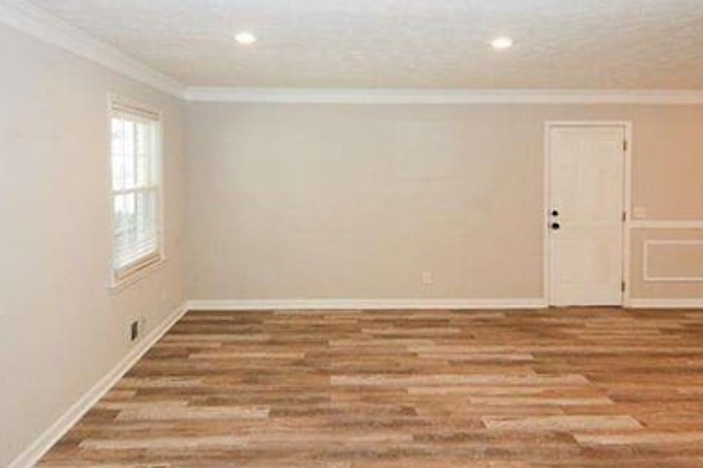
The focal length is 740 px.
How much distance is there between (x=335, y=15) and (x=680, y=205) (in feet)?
18.3

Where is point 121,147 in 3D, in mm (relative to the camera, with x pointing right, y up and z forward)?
(-1797, 671, 5882)

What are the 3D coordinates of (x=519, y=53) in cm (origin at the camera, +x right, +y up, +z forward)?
(121, 130, 548)

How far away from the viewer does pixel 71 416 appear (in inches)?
173

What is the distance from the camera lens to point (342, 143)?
810 cm

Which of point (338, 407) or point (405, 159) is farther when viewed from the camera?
point (405, 159)

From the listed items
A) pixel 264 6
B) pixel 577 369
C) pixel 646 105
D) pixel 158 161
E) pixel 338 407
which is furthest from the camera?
pixel 646 105

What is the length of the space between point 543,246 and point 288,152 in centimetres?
297

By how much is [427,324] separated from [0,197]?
4647mm

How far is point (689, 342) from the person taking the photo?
21.4 ft

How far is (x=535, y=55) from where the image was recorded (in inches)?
219

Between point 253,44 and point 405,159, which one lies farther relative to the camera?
point 405,159

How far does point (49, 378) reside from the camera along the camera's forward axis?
4102 mm

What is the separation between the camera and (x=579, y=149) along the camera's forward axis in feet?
26.9

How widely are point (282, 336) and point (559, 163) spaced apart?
365 centimetres

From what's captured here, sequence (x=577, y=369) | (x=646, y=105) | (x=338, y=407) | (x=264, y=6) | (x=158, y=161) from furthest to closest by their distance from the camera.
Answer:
1. (x=646, y=105)
2. (x=158, y=161)
3. (x=577, y=369)
4. (x=338, y=407)
5. (x=264, y=6)

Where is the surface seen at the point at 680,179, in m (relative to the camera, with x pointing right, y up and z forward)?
(3.62, 0.59, 8.22)

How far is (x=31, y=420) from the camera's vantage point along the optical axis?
151 inches

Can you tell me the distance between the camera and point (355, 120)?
809 cm

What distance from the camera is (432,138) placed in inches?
319

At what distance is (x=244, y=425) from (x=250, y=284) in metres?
3.85

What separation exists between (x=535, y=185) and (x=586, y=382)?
3.28 metres
